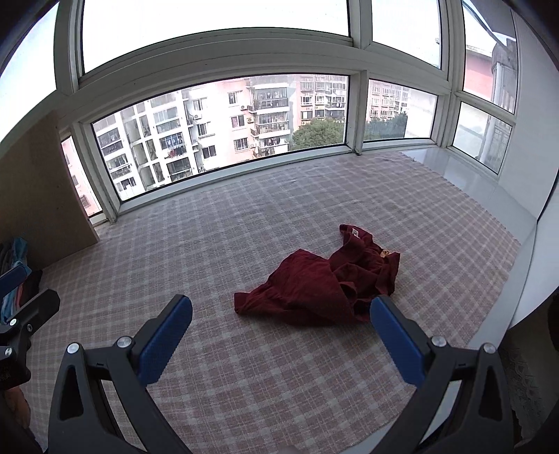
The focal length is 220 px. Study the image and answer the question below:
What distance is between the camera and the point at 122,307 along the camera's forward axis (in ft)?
0.988

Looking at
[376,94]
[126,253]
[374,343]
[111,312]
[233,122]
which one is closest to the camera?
[374,343]

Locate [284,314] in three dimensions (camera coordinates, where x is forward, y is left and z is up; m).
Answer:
(0.275, -0.006, -0.117)

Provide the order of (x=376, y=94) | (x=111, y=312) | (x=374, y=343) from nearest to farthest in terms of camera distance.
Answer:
(x=374, y=343) → (x=111, y=312) → (x=376, y=94)

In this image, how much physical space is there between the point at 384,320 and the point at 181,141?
24.37 inches

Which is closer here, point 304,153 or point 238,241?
point 238,241

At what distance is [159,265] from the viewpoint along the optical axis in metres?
0.379

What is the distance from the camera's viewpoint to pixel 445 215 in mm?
451

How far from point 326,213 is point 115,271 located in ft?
1.623

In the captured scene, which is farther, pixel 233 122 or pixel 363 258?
pixel 233 122

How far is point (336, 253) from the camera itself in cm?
34.1

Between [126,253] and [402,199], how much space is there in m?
0.705

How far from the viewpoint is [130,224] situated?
489mm

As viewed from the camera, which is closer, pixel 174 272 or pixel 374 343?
pixel 374 343

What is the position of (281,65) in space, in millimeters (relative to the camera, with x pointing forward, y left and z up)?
(461, -5, 436)

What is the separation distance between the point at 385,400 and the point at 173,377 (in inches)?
11.31

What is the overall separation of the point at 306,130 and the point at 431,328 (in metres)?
0.656

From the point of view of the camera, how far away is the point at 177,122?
1.610 feet

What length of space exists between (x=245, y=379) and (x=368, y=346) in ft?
0.565

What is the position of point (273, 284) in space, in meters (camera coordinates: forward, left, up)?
(0.320, 0.010, -0.087)

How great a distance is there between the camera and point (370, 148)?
76.0 centimetres

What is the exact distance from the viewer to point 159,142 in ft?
1.644

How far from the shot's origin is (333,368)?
0.230m
